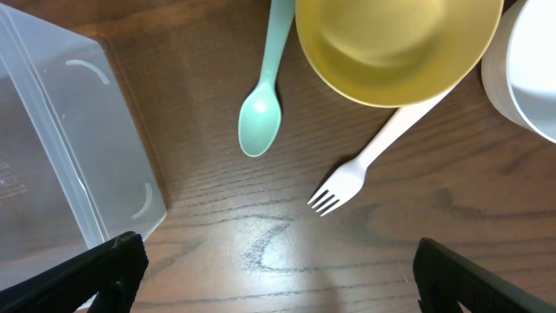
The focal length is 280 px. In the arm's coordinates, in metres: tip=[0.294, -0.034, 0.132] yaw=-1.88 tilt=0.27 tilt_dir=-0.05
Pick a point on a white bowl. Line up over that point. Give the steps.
White bowl: pixel (519, 55)
Spot straight below the gripper: (288, 168)
Gap right in the picture: about 0.169 m
Gap up in the picture: about 0.090 m
Picture right, in the arm's axes = (cos(yaw), sin(yaw)) = (cos(-1.88), sin(-1.88)) = (-0.304, -0.953)
Picture up, in the arm's axes = (-sin(yaw), cos(yaw)) = (0.953, -0.304)
Move = gap right * picture right + gap up * picture up = 0.169 * (-0.304, -0.953) + 0.090 * (0.953, -0.304) = (0.034, -0.188) m
Goal = tip + move = (0.294, -0.034) + (0.034, -0.188) = (0.328, -0.222) m
Length of the move = sqrt(0.034^2 + (-0.188)^2) = 0.191 m
Lined up before moving (within 0.02 m)? 0.191 >= 0.02, so no
